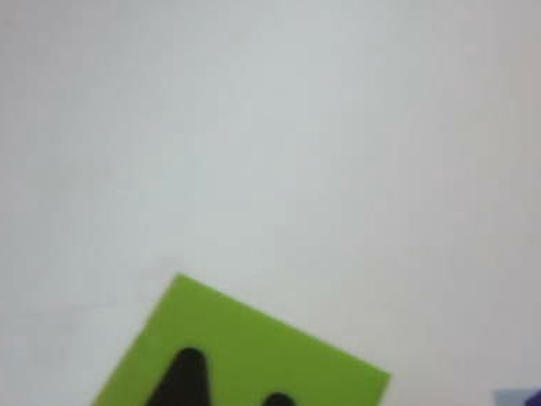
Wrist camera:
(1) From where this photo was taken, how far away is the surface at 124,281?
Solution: The camera is 18.5 centimeters from the surface at 124,281.
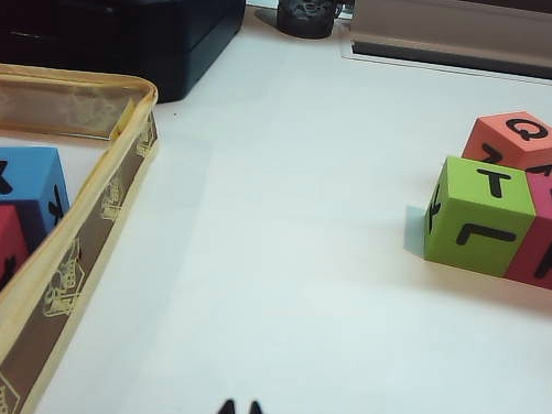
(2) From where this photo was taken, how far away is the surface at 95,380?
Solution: The camera is 22.7 centimeters from the surface at 95,380.
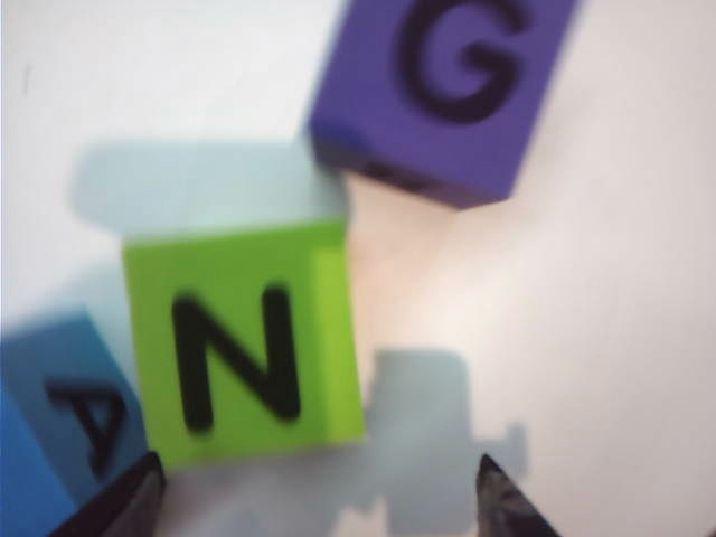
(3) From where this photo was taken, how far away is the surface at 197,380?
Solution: The camera is 11.5 centimeters from the surface at 197,380.
